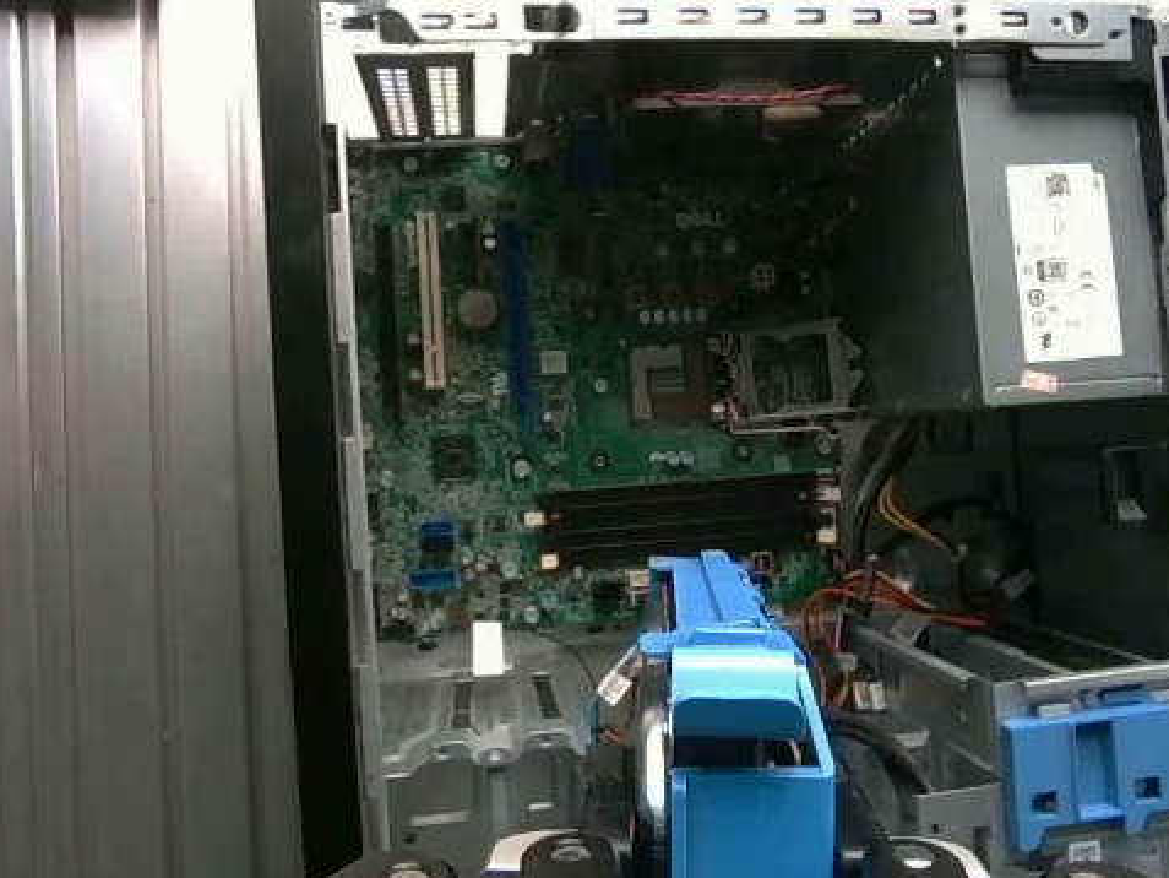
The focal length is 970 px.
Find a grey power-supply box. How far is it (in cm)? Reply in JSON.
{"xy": [1057, 246], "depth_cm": 38.0}
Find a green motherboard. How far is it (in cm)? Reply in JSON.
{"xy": [591, 369], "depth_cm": 49.0}
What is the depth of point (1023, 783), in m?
0.355
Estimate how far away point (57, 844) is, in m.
0.455
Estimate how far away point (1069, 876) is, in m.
0.109
